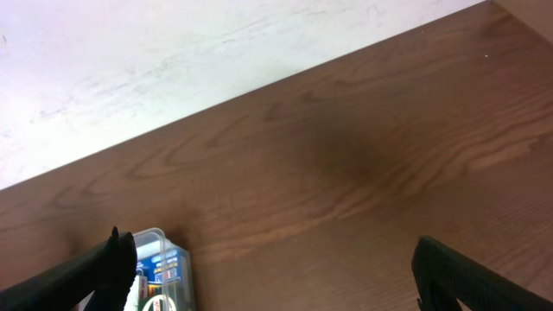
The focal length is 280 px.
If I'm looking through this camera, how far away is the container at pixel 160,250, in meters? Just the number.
0.424

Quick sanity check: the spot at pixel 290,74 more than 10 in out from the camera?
Yes.

